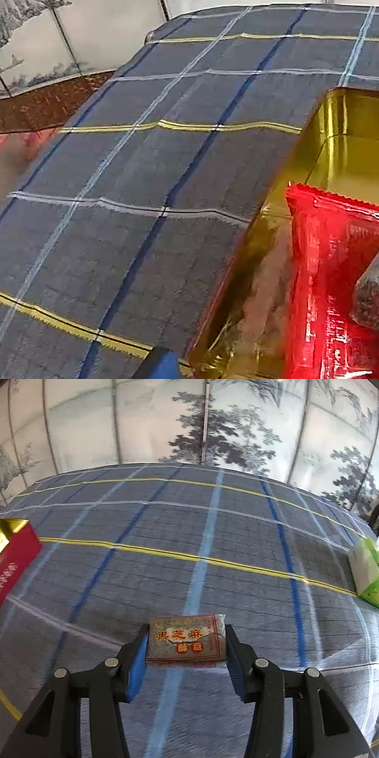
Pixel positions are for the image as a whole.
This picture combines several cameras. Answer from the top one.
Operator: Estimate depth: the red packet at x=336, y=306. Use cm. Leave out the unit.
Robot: 15.4
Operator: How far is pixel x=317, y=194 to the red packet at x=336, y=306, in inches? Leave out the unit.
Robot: 2.3
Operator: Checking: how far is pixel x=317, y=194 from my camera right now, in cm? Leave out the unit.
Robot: 18.6
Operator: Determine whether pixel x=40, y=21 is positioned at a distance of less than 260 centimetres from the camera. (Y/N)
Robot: Y
